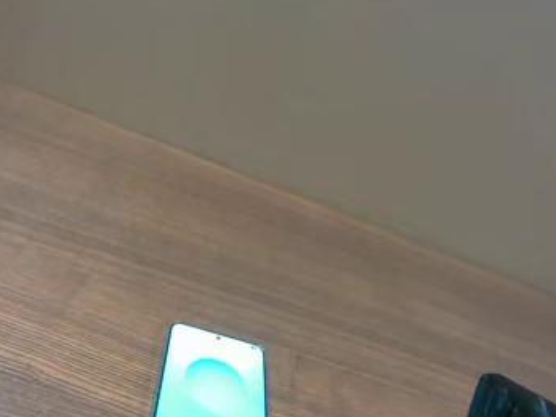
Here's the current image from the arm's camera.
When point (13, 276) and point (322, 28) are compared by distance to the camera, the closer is point (13, 276).
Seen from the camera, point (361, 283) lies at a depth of 52.8 centimeters.
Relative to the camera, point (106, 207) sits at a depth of 45.4 centimeters.
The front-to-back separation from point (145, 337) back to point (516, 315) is 26.7 centimeters.
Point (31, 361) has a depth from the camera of 28.8 centimeters.
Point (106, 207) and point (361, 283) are 25.8 centimeters apart.
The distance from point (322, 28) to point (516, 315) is 38.4 centimeters.
